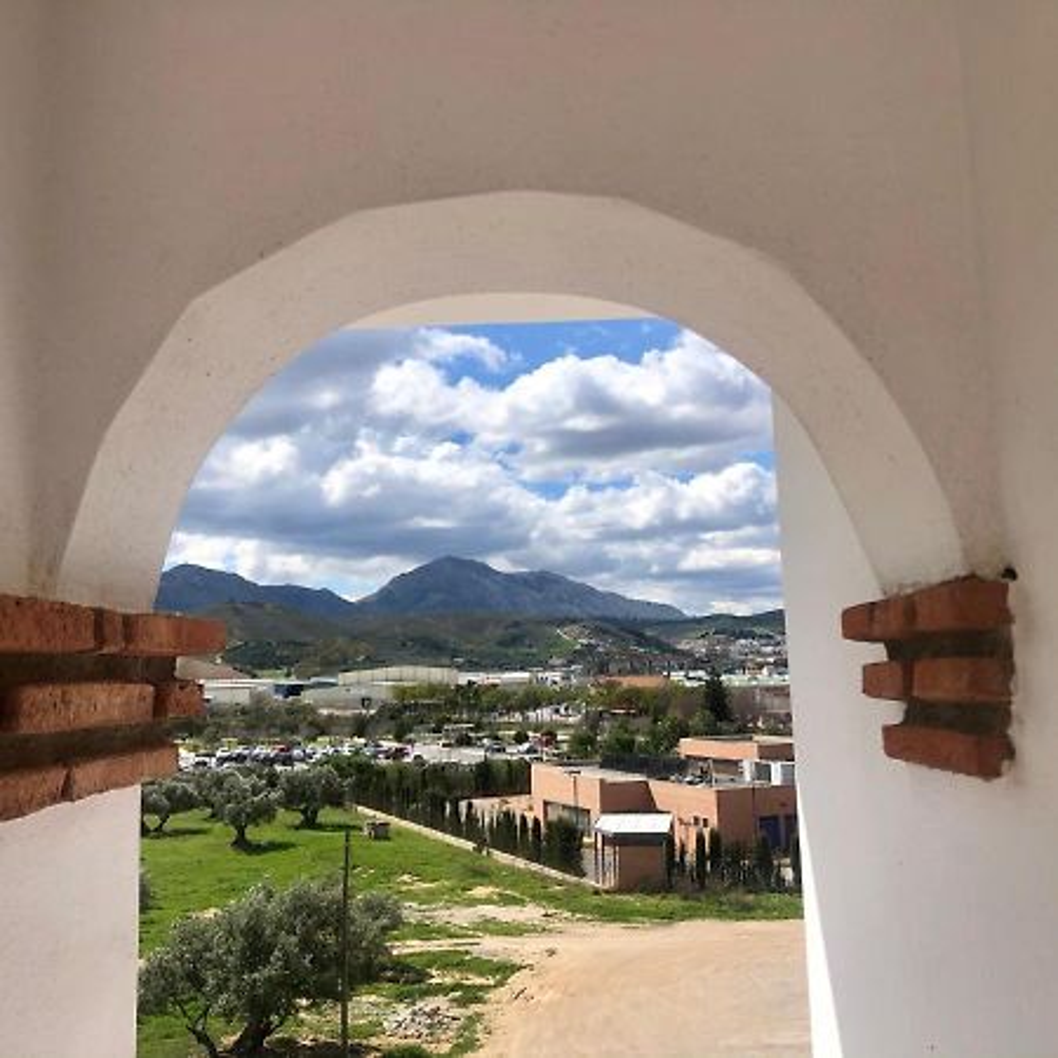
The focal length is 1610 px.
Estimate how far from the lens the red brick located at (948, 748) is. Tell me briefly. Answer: Roughly 250 cm from the viewpoint.
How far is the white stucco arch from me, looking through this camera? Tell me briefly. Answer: Looks like 270 cm.
